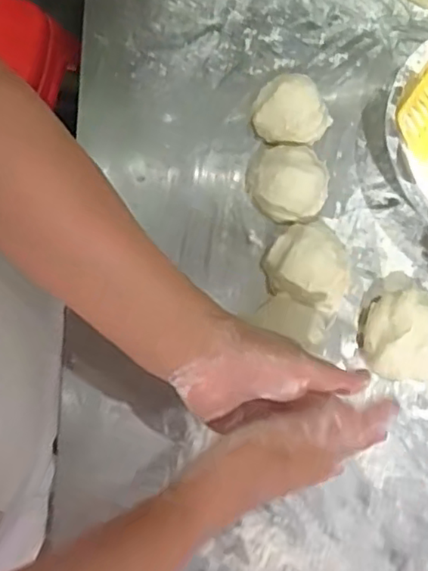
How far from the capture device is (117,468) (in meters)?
0.72

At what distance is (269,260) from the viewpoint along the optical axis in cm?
60.4

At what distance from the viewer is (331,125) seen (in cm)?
64.3

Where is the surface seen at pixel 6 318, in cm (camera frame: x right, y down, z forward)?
(-14.4, 1.7, 45.9)

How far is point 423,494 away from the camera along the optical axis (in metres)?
0.58

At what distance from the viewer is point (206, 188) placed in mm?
651

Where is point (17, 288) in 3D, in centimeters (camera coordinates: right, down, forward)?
(-14.8, -0.4, 49.0)

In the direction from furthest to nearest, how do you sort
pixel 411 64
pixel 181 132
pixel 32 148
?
1. pixel 181 132
2. pixel 411 64
3. pixel 32 148

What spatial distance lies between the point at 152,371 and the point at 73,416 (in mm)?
335

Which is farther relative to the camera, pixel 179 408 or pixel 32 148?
pixel 179 408

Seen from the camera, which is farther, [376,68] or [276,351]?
[376,68]

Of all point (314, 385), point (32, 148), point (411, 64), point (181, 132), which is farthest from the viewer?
point (181, 132)

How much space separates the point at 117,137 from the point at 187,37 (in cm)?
15.3

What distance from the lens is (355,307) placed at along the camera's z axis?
61.3 centimetres

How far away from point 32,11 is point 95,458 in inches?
30.80

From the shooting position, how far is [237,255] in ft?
2.09

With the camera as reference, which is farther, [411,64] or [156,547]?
[411,64]

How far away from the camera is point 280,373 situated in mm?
419

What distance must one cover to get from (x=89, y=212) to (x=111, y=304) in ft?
0.20

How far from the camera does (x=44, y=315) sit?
55.1cm

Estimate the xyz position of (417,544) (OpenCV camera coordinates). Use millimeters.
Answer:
(185, 224, 574)

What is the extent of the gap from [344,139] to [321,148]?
32 mm

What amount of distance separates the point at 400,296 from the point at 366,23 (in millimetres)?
353
